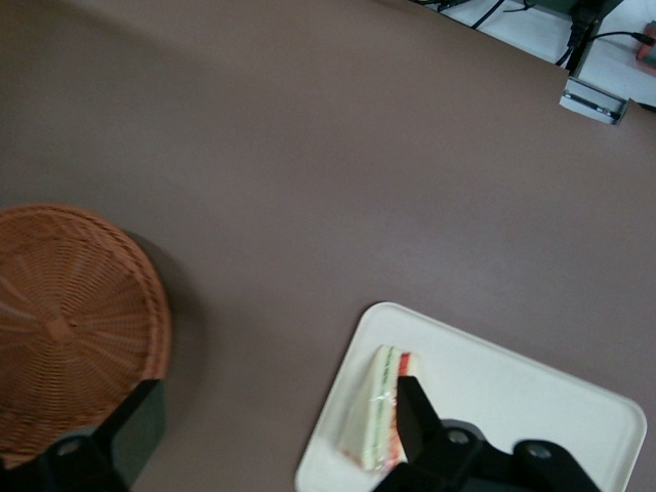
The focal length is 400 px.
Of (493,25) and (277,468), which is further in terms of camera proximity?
(493,25)

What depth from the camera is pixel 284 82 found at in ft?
1.68

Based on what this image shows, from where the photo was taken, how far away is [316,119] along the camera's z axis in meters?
0.51

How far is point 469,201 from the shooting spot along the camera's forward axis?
505 millimetres

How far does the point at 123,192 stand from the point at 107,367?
0.22 metres

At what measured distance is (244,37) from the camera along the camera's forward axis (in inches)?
20.28

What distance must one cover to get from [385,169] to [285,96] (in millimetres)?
160

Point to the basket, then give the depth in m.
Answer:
(72, 328), 0.482 m

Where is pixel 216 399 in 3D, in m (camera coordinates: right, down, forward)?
(-0.140, 0.182, 0.487)

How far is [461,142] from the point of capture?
0.51 metres

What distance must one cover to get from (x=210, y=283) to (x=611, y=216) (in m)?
0.52

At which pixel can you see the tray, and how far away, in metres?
[513, 410], 0.486 metres

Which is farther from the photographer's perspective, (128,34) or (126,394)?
(128,34)

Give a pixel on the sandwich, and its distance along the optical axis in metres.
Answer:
(377, 410), 0.482 metres

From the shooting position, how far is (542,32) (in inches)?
20.51

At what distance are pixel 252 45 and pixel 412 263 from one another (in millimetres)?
350

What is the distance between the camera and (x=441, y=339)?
1.611 ft

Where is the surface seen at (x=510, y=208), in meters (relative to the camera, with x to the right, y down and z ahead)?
(0.229, -0.055, 0.505)

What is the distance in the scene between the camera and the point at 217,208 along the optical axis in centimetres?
50.1
